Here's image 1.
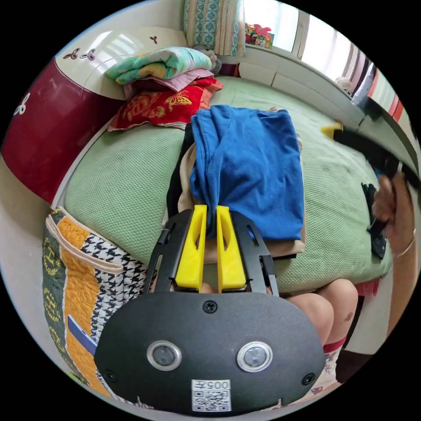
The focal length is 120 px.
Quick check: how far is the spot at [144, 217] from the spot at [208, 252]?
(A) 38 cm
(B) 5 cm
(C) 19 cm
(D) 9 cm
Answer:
C
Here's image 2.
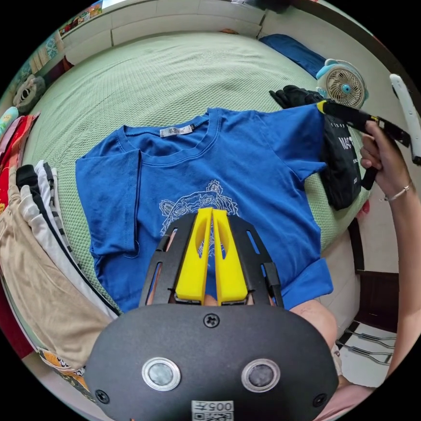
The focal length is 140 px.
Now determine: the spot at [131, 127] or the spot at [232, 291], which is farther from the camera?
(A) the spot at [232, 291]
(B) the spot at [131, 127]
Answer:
B
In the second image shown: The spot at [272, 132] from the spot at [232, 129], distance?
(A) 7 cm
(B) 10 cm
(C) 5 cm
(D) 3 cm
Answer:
B
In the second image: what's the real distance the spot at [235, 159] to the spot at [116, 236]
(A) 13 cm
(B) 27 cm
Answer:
B
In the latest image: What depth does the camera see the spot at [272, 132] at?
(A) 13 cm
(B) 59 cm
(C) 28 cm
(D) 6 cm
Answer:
C
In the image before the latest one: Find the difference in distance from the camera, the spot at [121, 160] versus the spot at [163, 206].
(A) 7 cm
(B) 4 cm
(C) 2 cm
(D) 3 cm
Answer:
B
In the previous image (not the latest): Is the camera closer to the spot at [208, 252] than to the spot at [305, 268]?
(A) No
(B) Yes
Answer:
B
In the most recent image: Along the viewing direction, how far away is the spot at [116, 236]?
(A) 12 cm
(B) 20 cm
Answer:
B
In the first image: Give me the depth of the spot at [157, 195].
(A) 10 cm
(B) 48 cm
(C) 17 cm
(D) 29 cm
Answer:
D
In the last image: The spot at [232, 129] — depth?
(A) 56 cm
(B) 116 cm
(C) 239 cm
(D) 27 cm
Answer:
D
